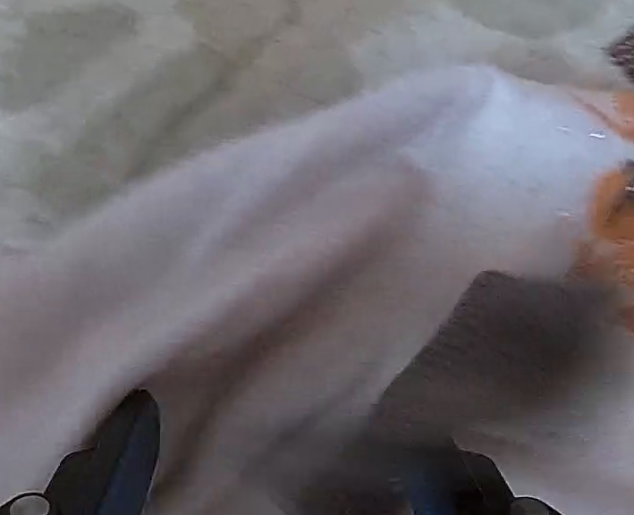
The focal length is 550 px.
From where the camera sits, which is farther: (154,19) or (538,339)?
(154,19)

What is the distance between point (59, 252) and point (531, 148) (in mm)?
151

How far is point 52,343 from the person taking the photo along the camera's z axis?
13.7 cm

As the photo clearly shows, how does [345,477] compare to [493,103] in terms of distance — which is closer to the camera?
[345,477]

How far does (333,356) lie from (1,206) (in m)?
0.141

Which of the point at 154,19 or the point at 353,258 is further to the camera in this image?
the point at 154,19

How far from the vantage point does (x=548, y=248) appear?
161 mm

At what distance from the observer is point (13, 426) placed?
0.127 m

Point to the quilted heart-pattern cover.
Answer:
[104,2]

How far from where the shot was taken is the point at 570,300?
0.154 metres

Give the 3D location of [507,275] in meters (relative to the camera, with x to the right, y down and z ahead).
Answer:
(0.057, 0.005, 0.158)

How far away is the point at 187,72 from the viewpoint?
221 mm

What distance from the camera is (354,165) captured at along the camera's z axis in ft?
0.540

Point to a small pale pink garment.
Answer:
[193, 270]

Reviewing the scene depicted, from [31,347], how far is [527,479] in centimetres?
14.0

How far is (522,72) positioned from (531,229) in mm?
92

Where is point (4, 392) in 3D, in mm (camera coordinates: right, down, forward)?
(-86, 37, 131)

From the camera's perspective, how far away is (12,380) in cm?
13.2

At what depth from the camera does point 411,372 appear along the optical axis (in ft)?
0.481
